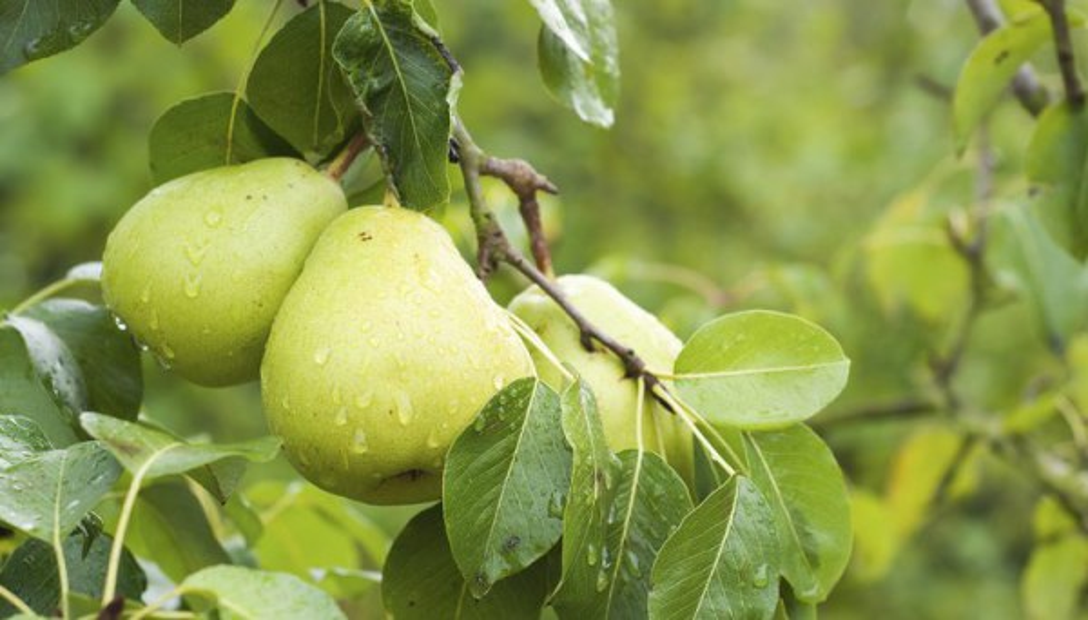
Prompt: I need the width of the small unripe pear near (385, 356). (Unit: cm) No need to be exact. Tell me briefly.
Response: About 7cm across.

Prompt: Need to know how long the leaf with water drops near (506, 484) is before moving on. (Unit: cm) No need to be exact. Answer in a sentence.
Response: That's around 6cm.

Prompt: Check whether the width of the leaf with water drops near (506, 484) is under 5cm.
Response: Yes

